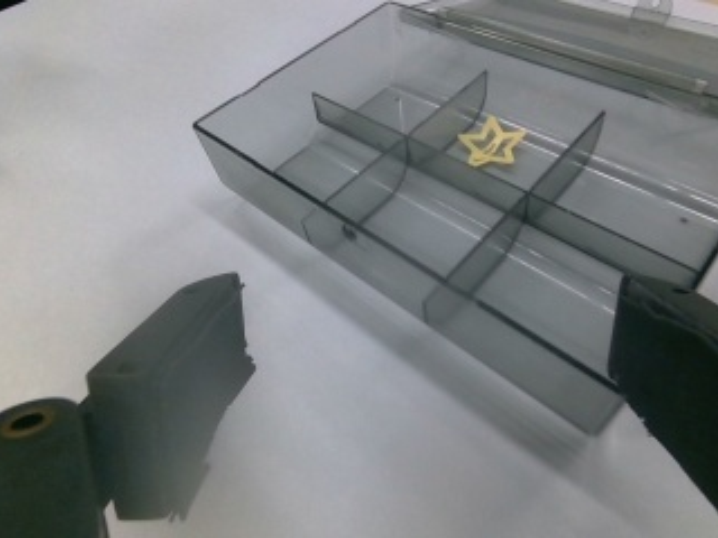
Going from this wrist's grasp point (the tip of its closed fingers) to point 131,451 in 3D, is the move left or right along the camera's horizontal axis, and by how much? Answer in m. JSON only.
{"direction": "left", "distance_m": 0.044}

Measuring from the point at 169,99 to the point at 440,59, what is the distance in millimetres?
165

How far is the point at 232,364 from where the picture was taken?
88mm

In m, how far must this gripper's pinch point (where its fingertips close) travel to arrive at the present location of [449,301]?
0.030

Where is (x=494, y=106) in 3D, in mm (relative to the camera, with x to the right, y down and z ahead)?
(67, -80, 235)

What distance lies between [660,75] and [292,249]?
0.158 m

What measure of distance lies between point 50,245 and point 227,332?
0.194 metres

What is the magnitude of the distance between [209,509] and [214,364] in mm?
94

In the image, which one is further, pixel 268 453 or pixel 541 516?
pixel 268 453

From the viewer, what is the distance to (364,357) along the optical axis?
174 mm

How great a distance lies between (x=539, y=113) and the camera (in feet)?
0.723

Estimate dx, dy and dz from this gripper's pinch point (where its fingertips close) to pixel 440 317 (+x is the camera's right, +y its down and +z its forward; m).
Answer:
(0.012, 0.009, 0.044)

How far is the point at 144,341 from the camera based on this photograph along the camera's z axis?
0.237 feet

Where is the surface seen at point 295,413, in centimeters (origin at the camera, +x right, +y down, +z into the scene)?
(-2.1, 4.9, 16.5)

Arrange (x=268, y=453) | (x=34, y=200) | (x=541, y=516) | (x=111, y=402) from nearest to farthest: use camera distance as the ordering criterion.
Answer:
(x=111, y=402)
(x=541, y=516)
(x=268, y=453)
(x=34, y=200)

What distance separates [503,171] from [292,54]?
0.169 m

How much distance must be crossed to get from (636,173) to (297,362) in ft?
0.526

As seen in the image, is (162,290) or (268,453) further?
(162,290)

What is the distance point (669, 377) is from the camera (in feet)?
0.250

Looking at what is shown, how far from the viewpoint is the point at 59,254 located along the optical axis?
9.10 inches

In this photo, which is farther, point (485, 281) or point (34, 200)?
point (34, 200)

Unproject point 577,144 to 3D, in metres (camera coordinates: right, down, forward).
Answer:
(0.087, -0.050, 0.190)

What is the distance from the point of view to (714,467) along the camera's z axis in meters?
0.068

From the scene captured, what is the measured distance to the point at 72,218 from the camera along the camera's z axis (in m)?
0.245

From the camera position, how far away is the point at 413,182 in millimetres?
216

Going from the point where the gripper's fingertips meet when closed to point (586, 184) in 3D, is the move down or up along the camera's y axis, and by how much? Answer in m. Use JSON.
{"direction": "up", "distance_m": 0.042}

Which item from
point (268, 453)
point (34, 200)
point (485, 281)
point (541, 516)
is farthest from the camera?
point (34, 200)
